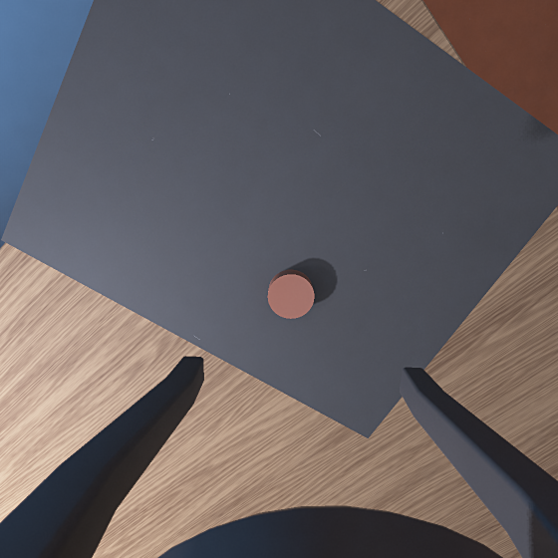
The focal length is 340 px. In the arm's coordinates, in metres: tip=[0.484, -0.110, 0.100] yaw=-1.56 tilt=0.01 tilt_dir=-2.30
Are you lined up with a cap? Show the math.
Cap: pixel (290, 294)
Where the gripper would land: (294, 290)
Error right in the image ≈ -0.002 m
Error up in the image ≈ -0.003 m
Image right, in the arm's axes = (cos(yaw), sin(yaw)) = (cos(-1.56), sin(-1.56)) = (0.011, -1.000)
Image up, in the arm's axes = (-sin(yaw), cos(yaw)) = (1.000, 0.011)
Move = error right × image right + error up × image up = -0.002 × (0.011, -1.000) + (-0.003) × (1.000, 0.011) = (-0.003, 0.002) m
Goal = tip + move = (0.484, -0.110) + (-0.003, 0.002) = (0.481, -0.108) m
Distance to move = √((-0.003)² + 0.002²) = 0.004 m
Lined up (within 0.02 m)? 0.004 < 0.02, so yes
